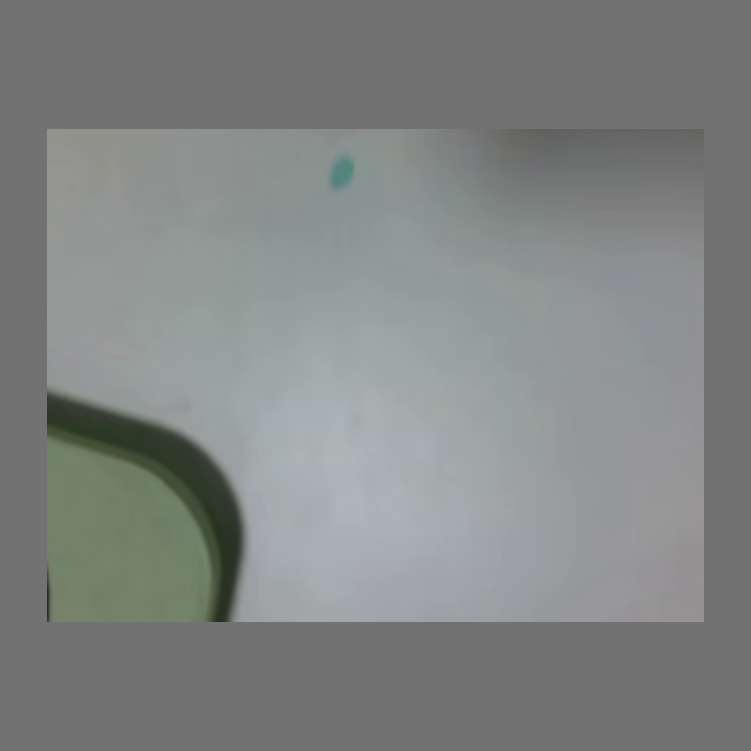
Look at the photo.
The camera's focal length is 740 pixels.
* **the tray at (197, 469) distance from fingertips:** 20 centimetres
